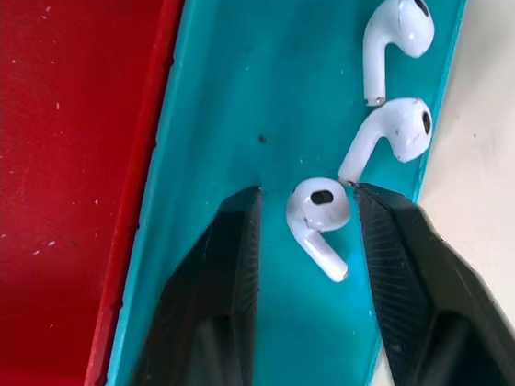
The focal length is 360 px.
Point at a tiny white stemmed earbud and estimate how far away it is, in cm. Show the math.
Pixel: (317, 209)
Edges: (315, 262), (319, 177)
Span in the image = sqrt((319 - 315)^2 + (262 - 177)^2) = 85 px
Physical span ≈ 2.6 cm
Depth = focal length * physical span / span in the image = 360 * 2.6 / 85 = 11.0 cm
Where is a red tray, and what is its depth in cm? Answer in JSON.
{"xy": [90, 15], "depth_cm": 11.5}
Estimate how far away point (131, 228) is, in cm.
8.9
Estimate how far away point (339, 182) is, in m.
0.12
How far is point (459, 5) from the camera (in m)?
0.12
